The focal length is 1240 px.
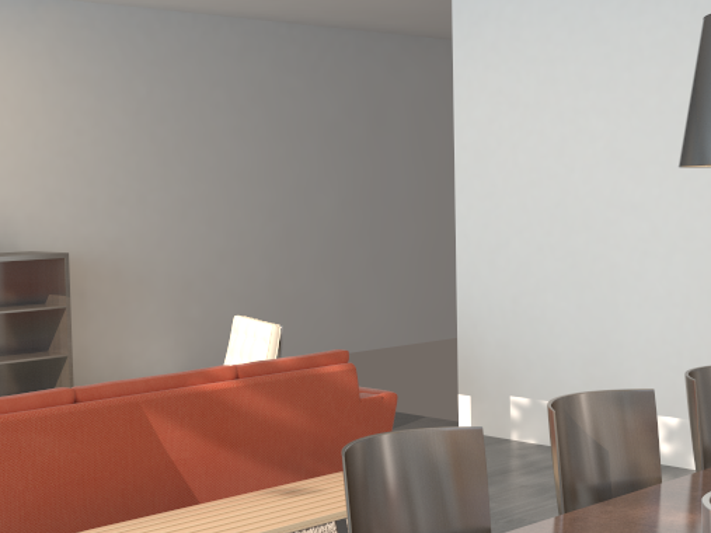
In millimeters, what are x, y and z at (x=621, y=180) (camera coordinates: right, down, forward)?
(1516, -490, 7069)

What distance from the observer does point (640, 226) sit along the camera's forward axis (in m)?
7.00

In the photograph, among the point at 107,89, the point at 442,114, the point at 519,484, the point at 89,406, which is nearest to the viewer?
the point at 89,406

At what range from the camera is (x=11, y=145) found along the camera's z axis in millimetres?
9652

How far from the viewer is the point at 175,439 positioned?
4914 mm

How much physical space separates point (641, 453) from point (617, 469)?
0.09 m

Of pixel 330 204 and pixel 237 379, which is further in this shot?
pixel 330 204

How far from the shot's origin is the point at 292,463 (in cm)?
539

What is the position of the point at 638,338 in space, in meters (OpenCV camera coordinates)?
(1.61, 0.41, 7.05)

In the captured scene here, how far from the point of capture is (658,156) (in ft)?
22.6

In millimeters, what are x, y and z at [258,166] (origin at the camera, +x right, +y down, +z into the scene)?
(-880, -912, 11335)

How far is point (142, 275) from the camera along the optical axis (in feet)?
34.5

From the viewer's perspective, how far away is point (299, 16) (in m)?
11.1

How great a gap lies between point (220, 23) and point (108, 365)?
10.4 feet

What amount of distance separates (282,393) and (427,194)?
7801 millimetres

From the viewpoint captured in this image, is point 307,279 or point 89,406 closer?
point 89,406

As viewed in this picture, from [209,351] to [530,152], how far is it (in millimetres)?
4444

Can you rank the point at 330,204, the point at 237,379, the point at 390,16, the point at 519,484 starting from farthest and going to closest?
1. the point at 330,204
2. the point at 390,16
3. the point at 519,484
4. the point at 237,379

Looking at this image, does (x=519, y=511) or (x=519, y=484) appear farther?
(x=519, y=484)

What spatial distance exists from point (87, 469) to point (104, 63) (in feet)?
20.2

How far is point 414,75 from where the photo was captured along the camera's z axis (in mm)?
12704

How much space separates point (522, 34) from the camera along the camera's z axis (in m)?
7.53

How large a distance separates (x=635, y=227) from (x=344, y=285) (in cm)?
539
